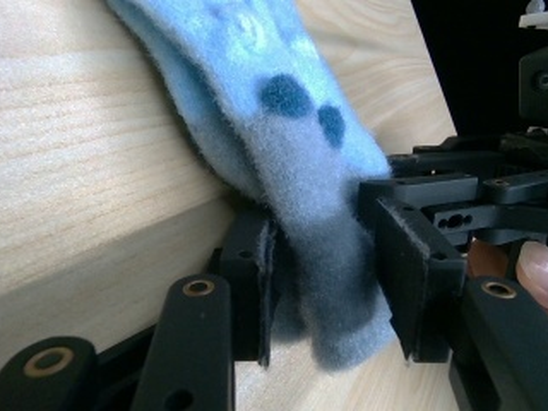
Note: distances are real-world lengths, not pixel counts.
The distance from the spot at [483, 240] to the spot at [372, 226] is 5 centimetres.
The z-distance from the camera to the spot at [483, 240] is 12 centimetres.
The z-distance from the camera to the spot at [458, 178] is 11 centimetres.
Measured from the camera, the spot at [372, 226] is 10 centimetres away.
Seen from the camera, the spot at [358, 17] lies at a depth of 23 centimetres.
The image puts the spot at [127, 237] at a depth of 8 centimetres.
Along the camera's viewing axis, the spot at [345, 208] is 10 centimetres out.
